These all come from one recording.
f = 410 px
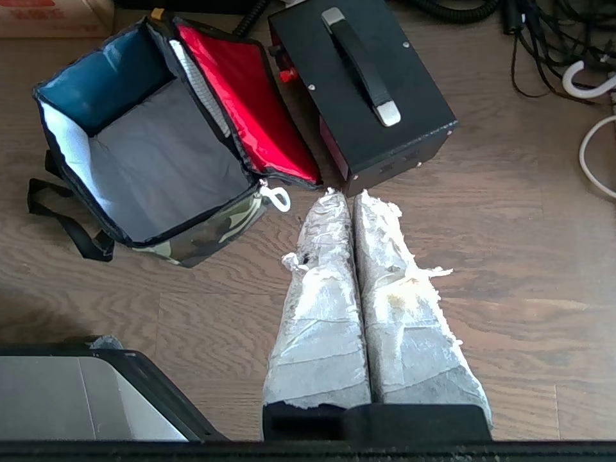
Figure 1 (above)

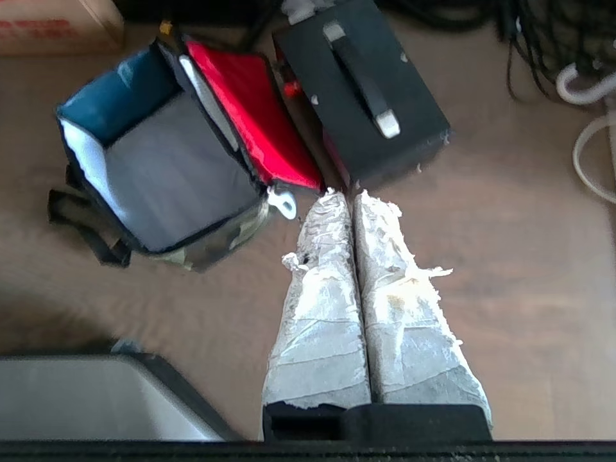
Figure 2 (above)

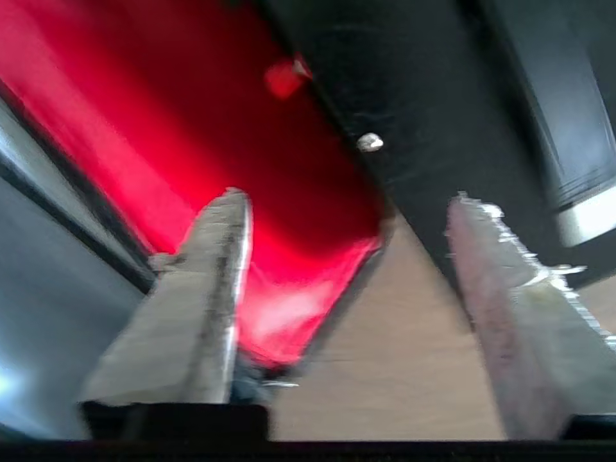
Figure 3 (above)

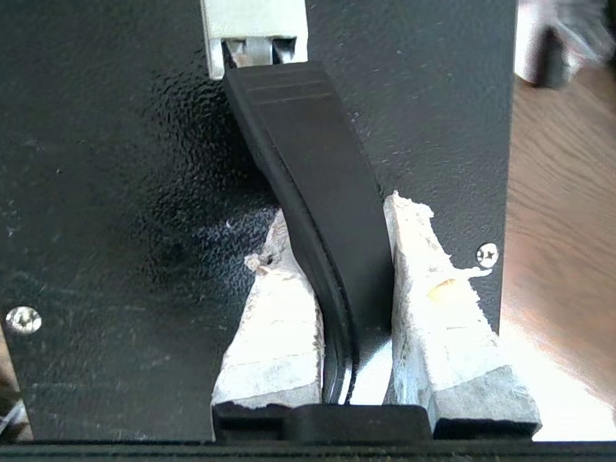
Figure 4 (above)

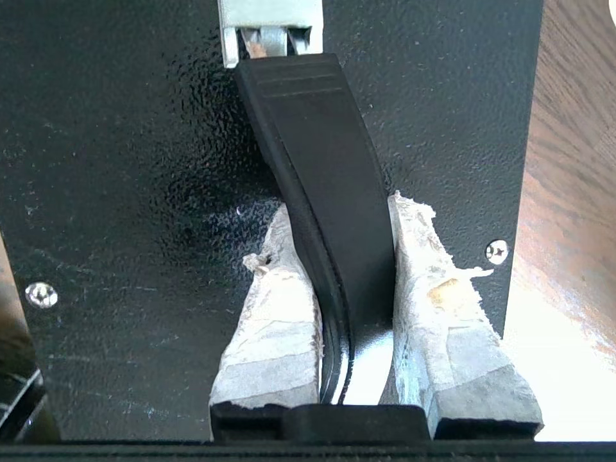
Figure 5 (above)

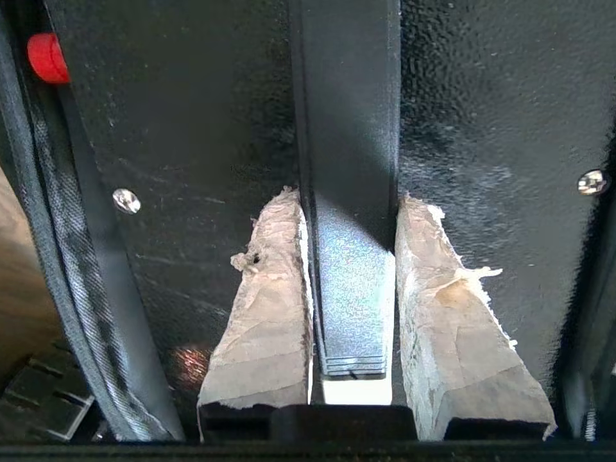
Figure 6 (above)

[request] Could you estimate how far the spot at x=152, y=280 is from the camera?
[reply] Around 181 mm
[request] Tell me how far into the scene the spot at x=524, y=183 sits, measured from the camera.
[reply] Around 152 mm
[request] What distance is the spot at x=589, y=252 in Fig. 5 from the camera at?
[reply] Around 473 mm
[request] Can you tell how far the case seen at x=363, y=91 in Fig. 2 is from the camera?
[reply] Around 592 mm
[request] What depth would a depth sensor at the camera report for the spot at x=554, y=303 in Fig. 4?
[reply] Around 559 mm
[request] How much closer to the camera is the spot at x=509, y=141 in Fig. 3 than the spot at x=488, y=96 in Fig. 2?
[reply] 551 mm
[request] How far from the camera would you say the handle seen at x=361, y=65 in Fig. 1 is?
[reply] Around 564 mm
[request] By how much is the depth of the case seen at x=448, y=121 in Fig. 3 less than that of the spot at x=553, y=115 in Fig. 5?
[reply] 228 mm
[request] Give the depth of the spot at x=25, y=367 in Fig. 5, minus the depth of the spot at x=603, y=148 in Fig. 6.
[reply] 234 mm
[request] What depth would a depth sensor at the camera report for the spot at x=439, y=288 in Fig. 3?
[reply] Around 399 mm
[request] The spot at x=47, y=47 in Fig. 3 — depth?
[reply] Around 203 mm
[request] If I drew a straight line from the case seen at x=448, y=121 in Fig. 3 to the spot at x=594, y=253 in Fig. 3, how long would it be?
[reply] Around 110 mm
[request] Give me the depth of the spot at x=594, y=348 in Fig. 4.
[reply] Around 583 mm
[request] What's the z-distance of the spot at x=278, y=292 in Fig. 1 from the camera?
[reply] Around 664 mm
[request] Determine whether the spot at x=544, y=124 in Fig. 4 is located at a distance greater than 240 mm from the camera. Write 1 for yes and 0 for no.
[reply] 1
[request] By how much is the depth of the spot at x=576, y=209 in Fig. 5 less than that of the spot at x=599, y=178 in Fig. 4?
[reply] 81 mm
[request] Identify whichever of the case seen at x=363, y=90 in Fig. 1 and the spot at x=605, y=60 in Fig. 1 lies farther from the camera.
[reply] The spot at x=605, y=60 in Fig. 1
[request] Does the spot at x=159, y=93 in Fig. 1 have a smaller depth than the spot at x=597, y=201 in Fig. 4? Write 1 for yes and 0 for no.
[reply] 0
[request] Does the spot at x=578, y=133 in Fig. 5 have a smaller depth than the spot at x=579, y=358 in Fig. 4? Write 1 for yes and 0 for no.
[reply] 1
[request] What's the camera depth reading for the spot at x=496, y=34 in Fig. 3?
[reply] Around 166 mm
